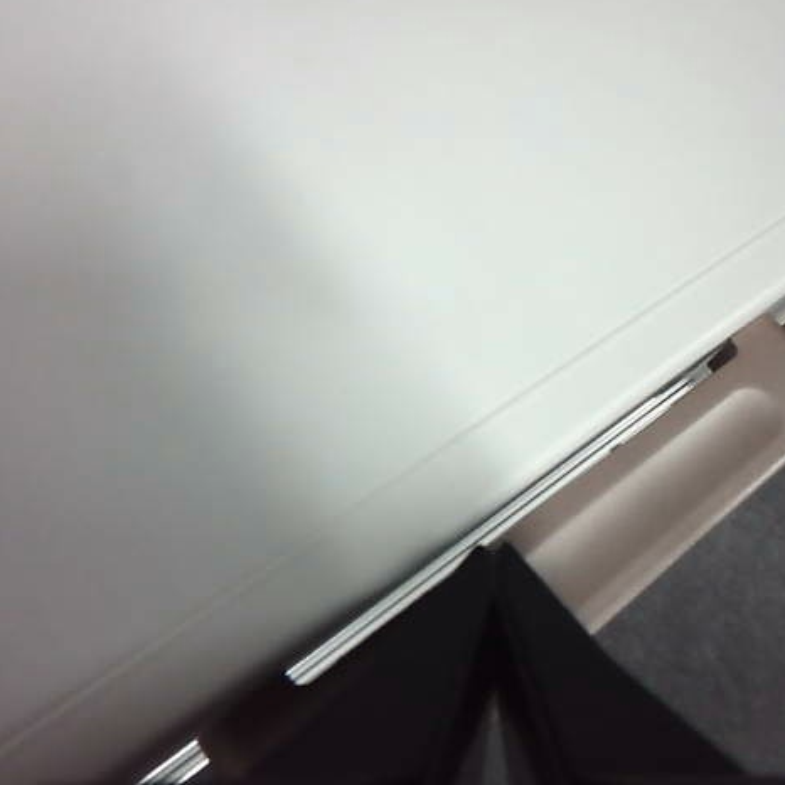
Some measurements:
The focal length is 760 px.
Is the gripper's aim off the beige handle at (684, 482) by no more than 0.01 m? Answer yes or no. No
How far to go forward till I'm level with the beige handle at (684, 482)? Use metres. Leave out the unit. 0.021
